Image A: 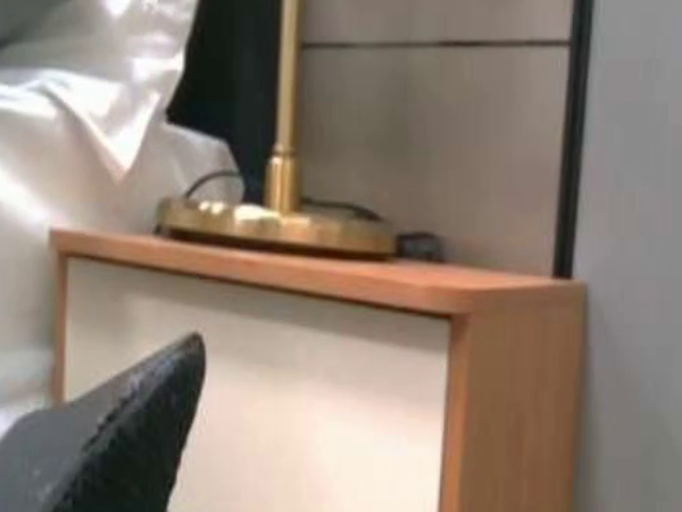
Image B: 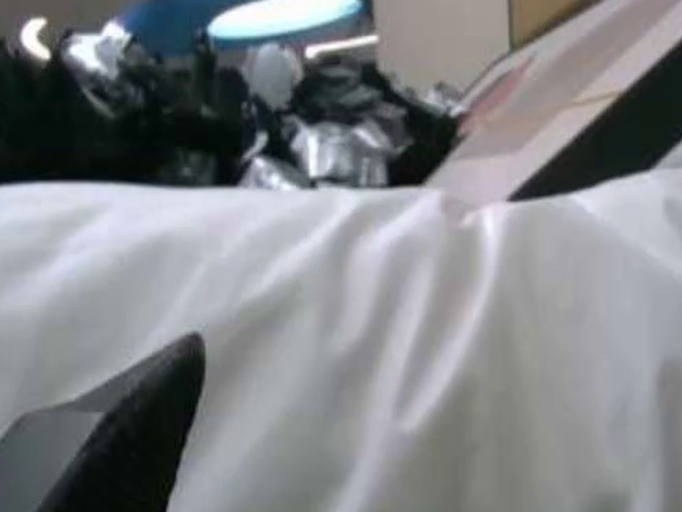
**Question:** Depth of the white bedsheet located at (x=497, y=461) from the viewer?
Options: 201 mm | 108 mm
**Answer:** 201 mm

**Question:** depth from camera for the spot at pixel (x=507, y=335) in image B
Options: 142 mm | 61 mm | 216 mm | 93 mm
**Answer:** 216 mm

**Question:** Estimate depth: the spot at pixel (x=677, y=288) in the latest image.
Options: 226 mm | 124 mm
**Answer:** 226 mm

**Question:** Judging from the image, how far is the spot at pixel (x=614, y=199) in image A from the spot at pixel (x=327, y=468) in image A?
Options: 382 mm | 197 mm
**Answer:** 382 mm

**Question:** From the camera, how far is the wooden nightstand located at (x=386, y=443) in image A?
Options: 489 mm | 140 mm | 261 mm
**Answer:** 489 mm

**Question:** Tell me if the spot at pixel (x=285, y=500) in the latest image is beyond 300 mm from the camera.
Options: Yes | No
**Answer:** No

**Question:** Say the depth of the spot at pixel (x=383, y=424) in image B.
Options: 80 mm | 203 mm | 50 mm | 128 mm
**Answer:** 203 mm

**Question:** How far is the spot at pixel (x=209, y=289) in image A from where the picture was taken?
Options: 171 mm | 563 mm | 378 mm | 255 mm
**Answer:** 563 mm

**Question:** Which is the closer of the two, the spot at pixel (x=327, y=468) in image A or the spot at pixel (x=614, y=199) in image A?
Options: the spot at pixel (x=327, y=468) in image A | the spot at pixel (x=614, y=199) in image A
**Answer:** the spot at pixel (x=327, y=468) in image A

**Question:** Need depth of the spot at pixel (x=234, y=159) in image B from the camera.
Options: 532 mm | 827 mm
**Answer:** 827 mm

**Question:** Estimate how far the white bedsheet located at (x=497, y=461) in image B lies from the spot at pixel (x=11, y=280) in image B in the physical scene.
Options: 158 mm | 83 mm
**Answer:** 158 mm

